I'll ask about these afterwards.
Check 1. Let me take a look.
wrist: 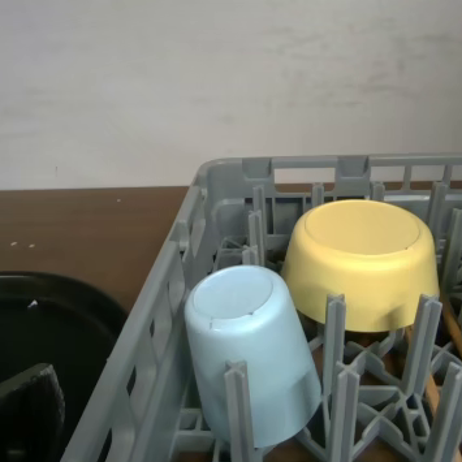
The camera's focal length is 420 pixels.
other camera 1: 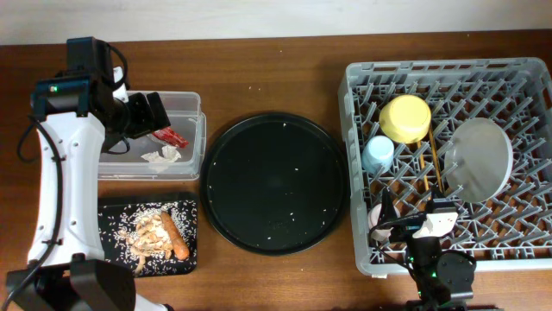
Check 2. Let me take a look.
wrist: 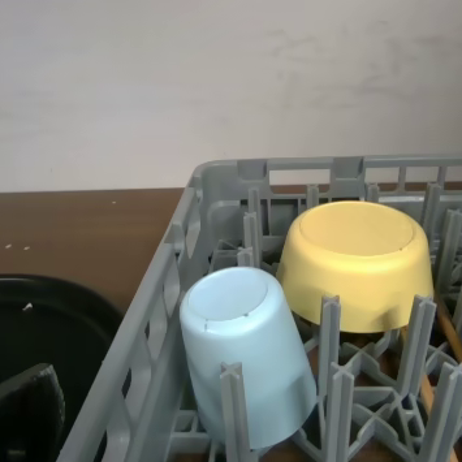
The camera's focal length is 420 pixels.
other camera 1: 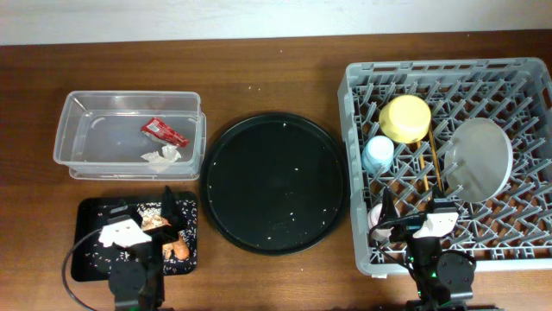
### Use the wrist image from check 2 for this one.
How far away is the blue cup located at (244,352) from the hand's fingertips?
119 mm.

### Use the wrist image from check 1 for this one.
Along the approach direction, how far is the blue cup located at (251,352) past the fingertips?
96 mm.

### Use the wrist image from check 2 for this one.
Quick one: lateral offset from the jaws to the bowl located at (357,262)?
Right by 62 mm.

